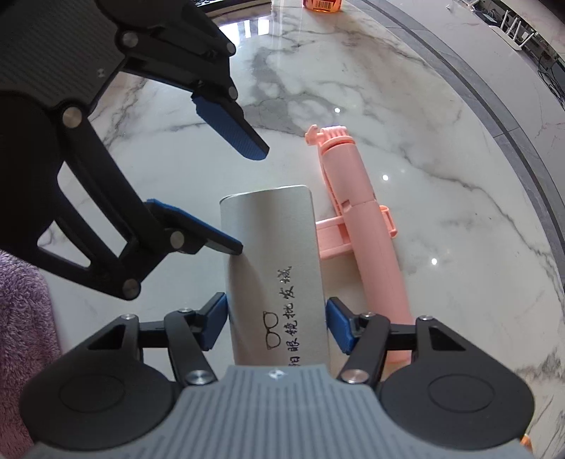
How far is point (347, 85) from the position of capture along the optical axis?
0.831ft

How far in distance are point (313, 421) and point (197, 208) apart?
18.7cm

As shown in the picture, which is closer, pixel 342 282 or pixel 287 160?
pixel 342 282

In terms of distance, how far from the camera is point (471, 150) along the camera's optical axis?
237mm

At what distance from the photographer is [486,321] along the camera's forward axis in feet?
0.594

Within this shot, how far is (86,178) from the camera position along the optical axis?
2.42 inches

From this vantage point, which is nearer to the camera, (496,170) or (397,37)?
(496,170)

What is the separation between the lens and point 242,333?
12.6 centimetres

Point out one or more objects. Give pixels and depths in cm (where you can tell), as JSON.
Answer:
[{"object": "silver glasses case", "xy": [272, 254]}, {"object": "pink folded selfie stick", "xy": [360, 226], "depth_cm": 16.1}, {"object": "white marble table", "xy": [441, 148], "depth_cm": 23.4}, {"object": "purple fuzzy sleeve", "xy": [21, 317]}, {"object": "orange bottle", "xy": [321, 3]}]

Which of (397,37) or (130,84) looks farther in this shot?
(397,37)

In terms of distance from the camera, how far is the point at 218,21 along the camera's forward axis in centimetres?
29.8

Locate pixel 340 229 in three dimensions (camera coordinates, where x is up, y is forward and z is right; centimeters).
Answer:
(0.6, 17.7, 4.2)

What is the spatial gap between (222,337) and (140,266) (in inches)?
4.19

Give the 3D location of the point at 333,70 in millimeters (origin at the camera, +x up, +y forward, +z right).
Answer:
(198, 261, 65)

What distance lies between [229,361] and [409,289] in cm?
14.8

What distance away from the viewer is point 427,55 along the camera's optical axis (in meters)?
0.916

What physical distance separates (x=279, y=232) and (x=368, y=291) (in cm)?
7.2

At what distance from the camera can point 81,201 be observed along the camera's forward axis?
205 millimetres
